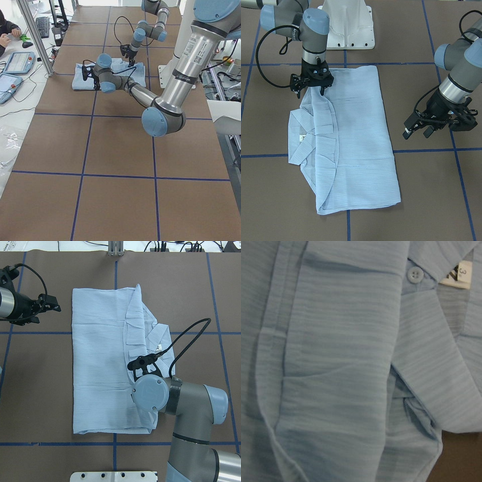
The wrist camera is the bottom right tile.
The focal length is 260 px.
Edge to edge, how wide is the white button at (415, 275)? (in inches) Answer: Looks like 0.5 in.
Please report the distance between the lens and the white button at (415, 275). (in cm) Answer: The camera is 19.5 cm from the white button at (415, 275).
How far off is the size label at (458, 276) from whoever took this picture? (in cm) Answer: 20.4 cm or so.
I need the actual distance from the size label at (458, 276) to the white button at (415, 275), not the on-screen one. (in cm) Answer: It comes to 3.7 cm.
